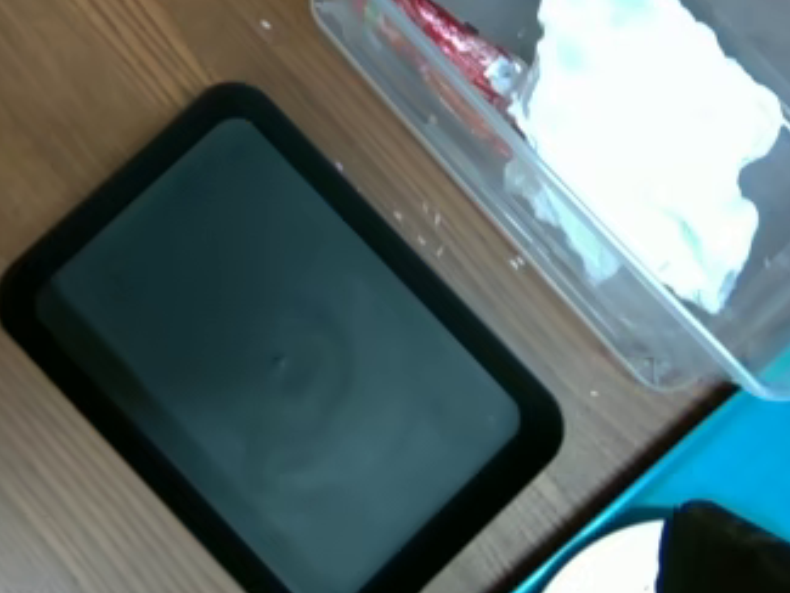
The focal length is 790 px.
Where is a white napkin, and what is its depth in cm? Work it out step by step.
Location: (650, 117)
Edge pixels: (540, 10), (756, 226)
Apparent size = sqrt((756 - 540)^2 + (226 - 10)^2) = 305 px
Physical size ≈ 17.6 cm
Depth = focal length * physical size / apparent size = 790 * 17.6 / 305 = 45.6 cm
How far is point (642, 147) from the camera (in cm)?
44.6
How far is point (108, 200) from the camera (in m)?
0.46
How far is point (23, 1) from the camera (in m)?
0.47
